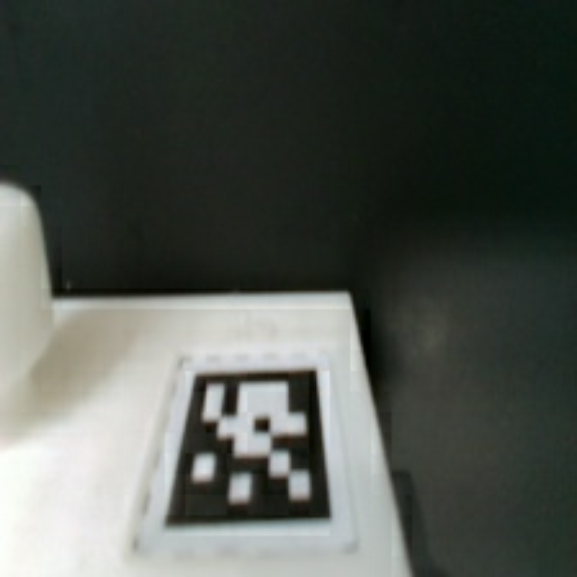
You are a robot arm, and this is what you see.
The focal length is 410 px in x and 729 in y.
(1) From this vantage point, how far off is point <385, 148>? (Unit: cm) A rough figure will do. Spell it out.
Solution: Eight centimetres.
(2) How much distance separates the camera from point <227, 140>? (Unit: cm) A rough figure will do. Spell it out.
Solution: Eight centimetres.
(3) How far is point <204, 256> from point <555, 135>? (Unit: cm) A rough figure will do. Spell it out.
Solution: Seven centimetres.
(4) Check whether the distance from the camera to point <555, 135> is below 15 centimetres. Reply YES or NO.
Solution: YES.
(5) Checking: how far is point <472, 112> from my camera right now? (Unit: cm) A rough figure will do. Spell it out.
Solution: Eight centimetres.
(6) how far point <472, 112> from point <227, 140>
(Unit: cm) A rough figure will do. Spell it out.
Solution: Five centimetres.
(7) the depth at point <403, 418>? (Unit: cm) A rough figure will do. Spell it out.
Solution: Nine centimetres.
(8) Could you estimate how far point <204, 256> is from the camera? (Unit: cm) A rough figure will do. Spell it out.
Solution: Eight centimetres.
